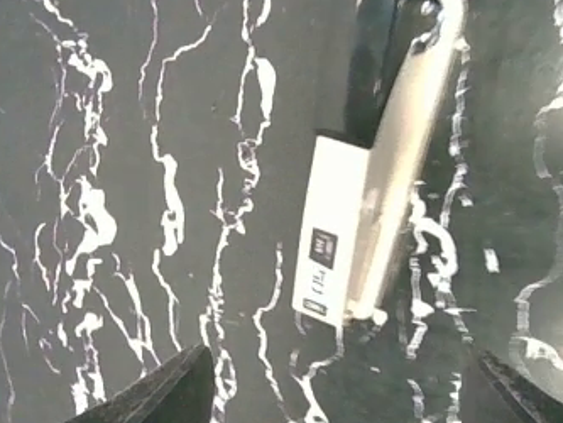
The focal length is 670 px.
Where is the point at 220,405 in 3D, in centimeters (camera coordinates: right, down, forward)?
(-3.3, 10.6, 35.8)

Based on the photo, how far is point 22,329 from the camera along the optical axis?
0.425 metres

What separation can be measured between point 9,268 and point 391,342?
250 millimetres

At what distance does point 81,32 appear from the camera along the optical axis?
1.230 ft

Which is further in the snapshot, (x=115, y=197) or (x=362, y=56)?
(x=115, y=197)

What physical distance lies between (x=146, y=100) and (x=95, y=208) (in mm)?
70

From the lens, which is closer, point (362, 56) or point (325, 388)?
point (362, 56)

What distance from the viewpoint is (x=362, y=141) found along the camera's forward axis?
9.81 inches

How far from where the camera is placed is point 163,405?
0.110 m

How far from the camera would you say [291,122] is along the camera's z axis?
0.319 metres

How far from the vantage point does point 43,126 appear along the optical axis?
396 mm

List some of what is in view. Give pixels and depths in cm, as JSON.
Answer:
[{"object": "stapler", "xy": [374, 151], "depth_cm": 25.6}]

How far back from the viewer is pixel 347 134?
0.823 feet

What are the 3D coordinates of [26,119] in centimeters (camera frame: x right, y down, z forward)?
(-14.6, -5.2, 40.1)

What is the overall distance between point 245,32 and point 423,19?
0.301 feet

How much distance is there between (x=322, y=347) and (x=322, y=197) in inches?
3.69

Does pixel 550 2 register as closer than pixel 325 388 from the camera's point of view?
Yes

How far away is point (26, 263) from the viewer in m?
0.416
